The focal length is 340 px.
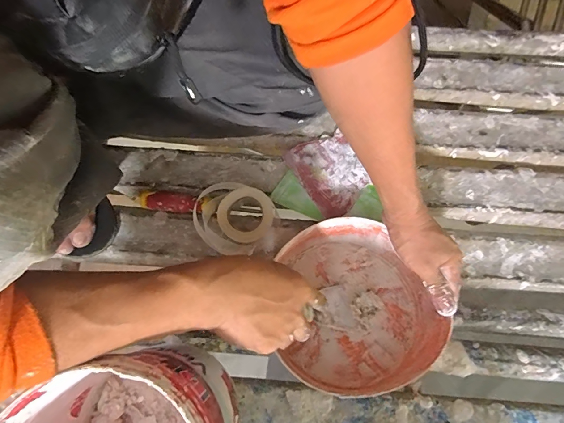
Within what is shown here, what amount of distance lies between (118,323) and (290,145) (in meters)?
0.367

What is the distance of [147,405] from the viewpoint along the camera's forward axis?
404 mm

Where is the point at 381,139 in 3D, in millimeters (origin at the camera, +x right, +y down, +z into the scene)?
(94, -69, 330)

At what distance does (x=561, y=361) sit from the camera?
1.428ft

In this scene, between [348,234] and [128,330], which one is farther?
[348,234]

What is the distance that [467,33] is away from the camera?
0.579 metres

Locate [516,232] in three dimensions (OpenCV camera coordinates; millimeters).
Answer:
(345, 31, 515)

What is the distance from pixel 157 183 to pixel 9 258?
1.174 feet

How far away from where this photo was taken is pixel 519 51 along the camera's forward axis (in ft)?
1.936

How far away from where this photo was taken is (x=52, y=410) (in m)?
0.314

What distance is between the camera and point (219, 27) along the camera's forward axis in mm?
386

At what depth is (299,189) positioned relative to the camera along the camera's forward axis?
50.5cm

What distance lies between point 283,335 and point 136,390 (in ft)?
0.738

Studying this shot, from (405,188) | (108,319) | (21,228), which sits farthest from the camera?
(405,188)

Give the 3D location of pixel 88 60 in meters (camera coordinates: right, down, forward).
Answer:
(-0.104, -0.082, 0.183)

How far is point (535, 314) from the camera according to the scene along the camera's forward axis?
18.31 inches

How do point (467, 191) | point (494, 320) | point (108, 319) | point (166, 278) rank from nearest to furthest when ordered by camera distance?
point (108, 319), point (166, 278), point (494, 320), point (467, 191)

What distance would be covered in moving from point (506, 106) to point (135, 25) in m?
0.595

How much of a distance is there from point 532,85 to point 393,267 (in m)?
0.376

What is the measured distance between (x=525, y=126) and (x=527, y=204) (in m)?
0.129

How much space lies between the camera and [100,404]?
1.275ft

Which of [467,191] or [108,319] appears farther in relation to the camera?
[467,191]

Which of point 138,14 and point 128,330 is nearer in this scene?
point 138,14
